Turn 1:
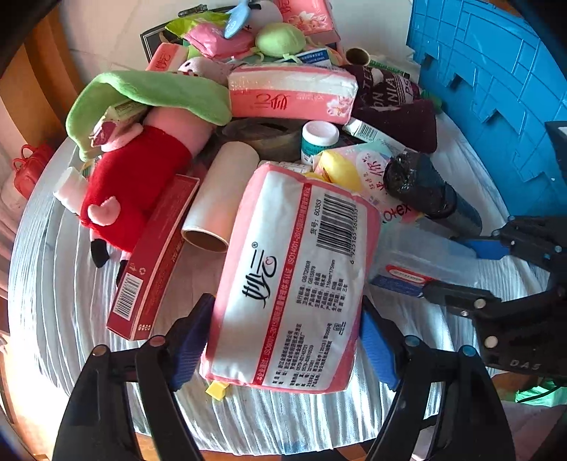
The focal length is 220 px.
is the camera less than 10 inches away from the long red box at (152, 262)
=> Yes
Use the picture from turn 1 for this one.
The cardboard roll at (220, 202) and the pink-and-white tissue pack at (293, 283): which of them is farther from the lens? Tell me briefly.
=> The cardboard roll is the more distant one.
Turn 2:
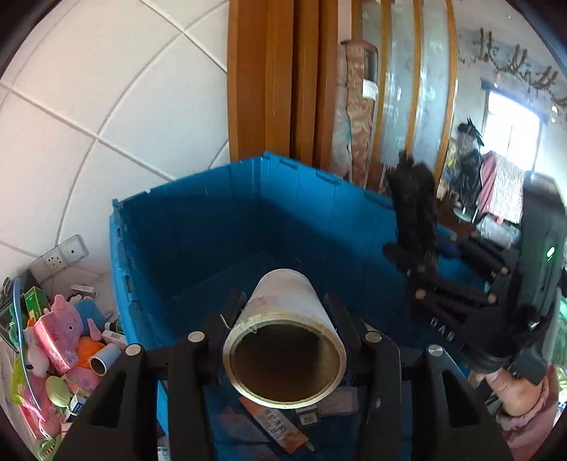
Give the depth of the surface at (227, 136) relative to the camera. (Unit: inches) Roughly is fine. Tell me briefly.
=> 27 inches or so.
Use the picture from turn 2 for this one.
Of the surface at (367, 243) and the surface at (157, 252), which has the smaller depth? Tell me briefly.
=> The surface at (367, 243) is closer to the camera.
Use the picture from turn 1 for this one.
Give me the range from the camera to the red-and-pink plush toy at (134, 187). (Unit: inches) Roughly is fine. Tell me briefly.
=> It's roughly 6 inches from the lens.
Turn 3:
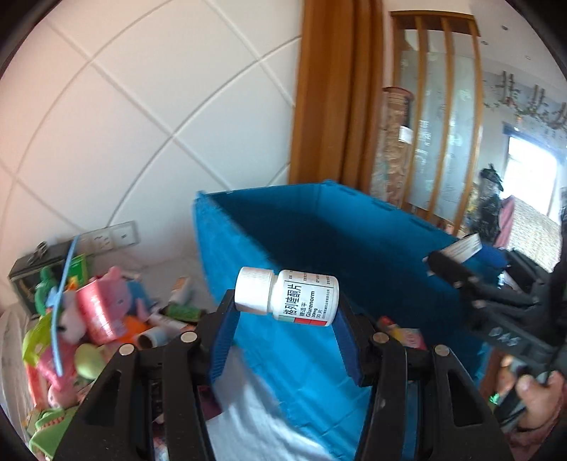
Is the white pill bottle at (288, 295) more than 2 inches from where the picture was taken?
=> Yes
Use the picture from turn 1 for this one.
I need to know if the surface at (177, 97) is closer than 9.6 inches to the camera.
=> Yes
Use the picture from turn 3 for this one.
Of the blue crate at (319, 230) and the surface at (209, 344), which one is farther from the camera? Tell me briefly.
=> That's the blue crate at (319, 230).
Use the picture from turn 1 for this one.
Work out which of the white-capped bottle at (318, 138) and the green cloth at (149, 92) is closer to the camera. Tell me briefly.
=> The green cloth sits closer.
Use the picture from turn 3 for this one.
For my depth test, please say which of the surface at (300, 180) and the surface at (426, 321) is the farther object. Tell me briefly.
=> That's the surface at (300, 180).
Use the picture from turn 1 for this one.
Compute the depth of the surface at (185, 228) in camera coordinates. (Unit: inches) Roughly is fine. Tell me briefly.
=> It's about 6 inches away.
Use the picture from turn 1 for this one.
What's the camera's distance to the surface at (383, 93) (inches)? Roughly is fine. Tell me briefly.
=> It's about 10 inches away.
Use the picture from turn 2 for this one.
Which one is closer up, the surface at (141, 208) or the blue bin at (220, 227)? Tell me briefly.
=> Going with the surface at (141, 208).
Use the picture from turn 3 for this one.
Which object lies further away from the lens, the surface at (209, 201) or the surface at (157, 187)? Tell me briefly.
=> The surface at (157, 187) sits farther back.
